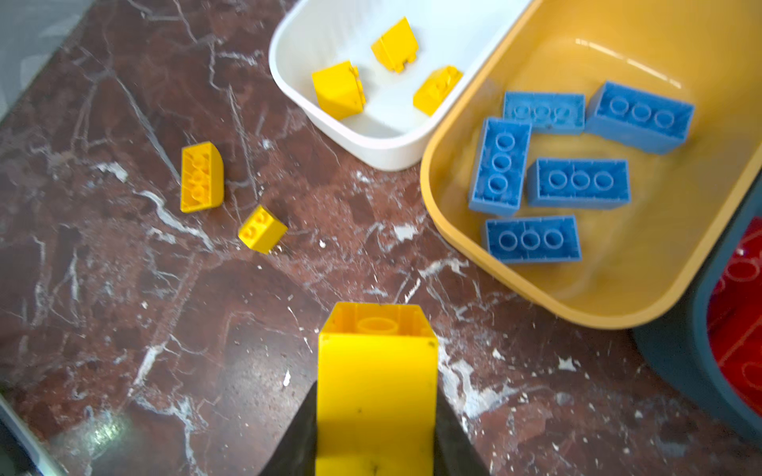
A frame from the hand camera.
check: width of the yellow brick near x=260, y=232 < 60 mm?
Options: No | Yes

Yes

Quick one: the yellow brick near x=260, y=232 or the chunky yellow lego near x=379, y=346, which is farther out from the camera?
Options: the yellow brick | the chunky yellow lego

the yellow brick

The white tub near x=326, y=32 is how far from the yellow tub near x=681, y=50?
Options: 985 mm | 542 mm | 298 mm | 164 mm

298 mm

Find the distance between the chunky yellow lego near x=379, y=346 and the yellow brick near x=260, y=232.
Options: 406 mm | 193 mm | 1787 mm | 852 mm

193 mm

